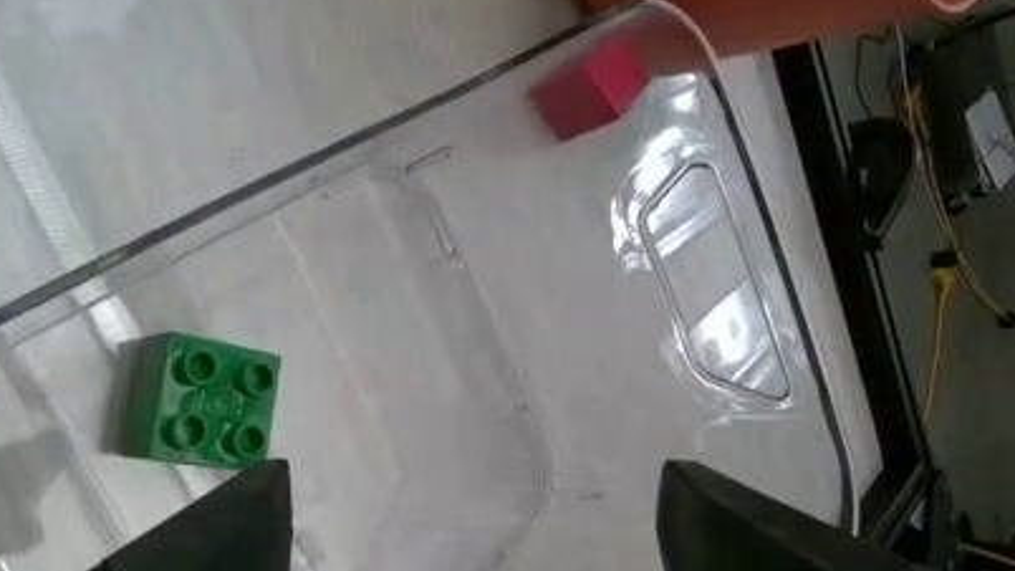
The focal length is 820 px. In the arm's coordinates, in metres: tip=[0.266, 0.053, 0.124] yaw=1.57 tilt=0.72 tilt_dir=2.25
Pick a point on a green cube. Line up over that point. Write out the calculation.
Green cube: pixel (198, 420)
Going straight down, the gripper lands at: (180, 459)
Gap right in the image ≈ 0.004 m
Gap up in the image ≈ 0.010 m
Image right, in the arm's axes = (cos(yaw), sin(yaw)) = (cos(1.57), sin(1.57)) = (0.001, 1.000)
Image up, in the arm's axes = (-sin(yaw), cos(yaw)) = (-1.000, 0.001)
Move = gap right · image right + gap up · image up = 0.004 · (0.001, 1.000) + 0.010 · (-1.000, 0.001) = (-0.010, 0.004) m
New position = tip + move = (0.266, 0.053) + (-0.010, 0.004) = (0.256, 0.057) m
Length of the move = √((-0.010)² + 0.004²) = 0.011 m
Lined up already (within 0.02 m)? 0.011 < 0.02, so yes
